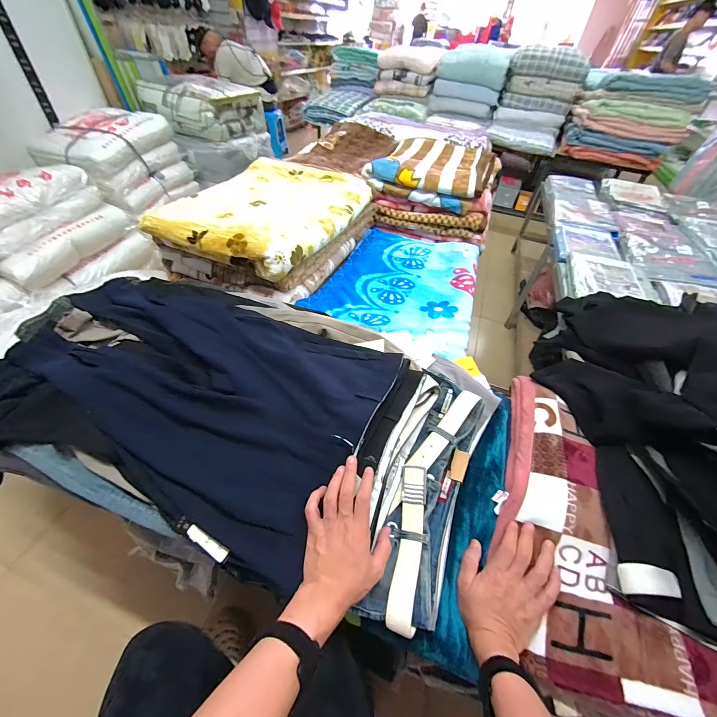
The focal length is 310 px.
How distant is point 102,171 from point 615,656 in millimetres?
2329

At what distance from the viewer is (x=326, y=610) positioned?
0.359 meters

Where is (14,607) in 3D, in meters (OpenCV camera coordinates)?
(-1.061, 0.767, 0.965)

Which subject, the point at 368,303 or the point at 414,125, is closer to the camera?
the point at 368,303

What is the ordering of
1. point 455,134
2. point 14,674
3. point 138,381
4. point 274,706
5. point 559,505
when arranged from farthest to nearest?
1. point 455,134
2. point 14,674
3. point 138,381
4. point 559,505
5. point 274,706

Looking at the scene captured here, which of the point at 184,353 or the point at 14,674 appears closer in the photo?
the point at 184,353

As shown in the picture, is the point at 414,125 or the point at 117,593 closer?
the point at 117,593

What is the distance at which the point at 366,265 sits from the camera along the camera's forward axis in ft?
3.797

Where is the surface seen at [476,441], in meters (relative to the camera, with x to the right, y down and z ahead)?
(0.225, 0.158, 0.595)

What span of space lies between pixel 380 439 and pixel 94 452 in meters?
0.486

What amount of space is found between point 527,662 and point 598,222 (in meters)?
2.075

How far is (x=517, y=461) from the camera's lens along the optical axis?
21.67 inches

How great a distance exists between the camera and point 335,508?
1.456 ft

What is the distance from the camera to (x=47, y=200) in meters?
1.382

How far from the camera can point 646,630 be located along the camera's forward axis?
0.416 metres

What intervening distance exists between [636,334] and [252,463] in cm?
86.5

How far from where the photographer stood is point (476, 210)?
124.0 cm

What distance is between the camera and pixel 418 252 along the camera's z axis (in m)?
1.247

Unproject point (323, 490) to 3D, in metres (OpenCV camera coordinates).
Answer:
(-0.052, 0.196, 0.466)

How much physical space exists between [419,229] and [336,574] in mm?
1292

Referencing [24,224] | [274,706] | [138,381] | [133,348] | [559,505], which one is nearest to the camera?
[274,706]

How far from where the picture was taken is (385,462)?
1.638ft

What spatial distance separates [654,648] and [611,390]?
382 millimetres
